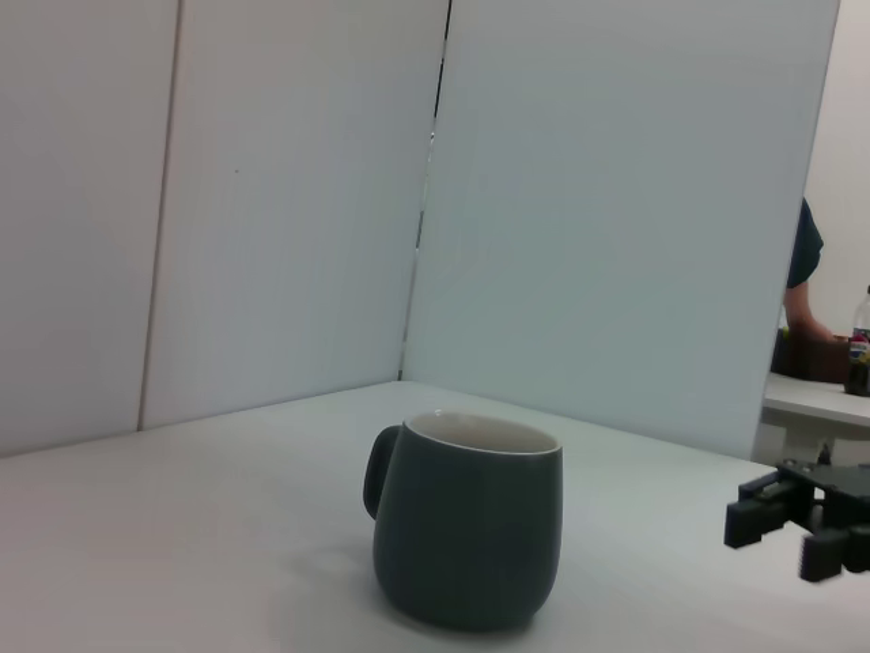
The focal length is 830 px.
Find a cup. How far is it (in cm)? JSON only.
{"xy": [464, 489], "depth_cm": 38.6}
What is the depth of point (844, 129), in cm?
214.4
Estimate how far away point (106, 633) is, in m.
0.351
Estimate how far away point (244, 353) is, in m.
0.742
